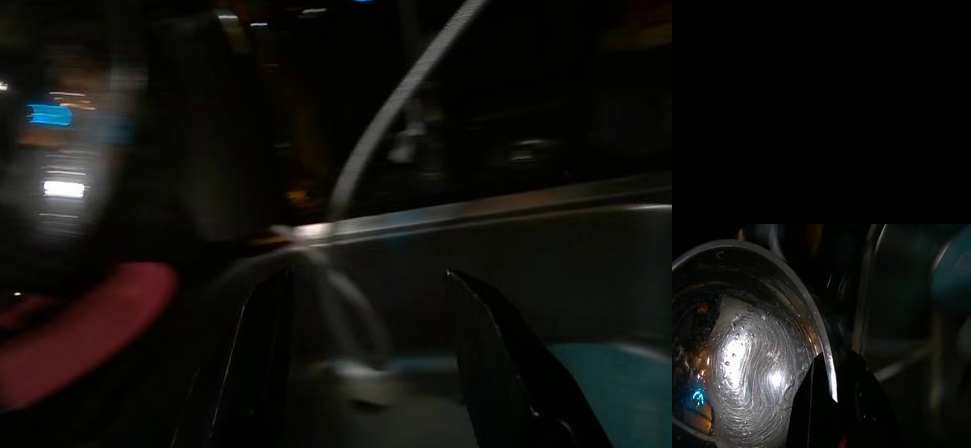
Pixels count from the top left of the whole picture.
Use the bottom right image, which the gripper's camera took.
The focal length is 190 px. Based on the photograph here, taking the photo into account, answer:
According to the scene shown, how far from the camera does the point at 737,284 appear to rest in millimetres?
132

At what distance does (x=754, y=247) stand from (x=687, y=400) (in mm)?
131

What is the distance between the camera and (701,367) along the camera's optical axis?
0.153 meters

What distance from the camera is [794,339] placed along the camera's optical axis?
0.410 feet

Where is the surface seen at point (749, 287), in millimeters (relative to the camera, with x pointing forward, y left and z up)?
(130, 49, 32)

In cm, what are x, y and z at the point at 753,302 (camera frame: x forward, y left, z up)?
(13.5, 4.8, 2.3)

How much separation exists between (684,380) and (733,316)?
0.215 ft

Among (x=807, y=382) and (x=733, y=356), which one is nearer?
(x=807, y=382)

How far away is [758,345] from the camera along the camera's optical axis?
139 millimetres

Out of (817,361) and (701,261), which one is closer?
(817,361)

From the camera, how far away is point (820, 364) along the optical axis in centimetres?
8.2

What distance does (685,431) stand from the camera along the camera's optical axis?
0.148 m

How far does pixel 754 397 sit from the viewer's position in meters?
0.138

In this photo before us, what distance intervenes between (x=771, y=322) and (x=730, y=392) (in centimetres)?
6.4

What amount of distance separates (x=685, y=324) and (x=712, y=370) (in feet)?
0.140

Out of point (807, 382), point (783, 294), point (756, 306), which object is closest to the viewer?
point (807, 382)

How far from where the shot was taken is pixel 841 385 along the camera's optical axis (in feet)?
0.257
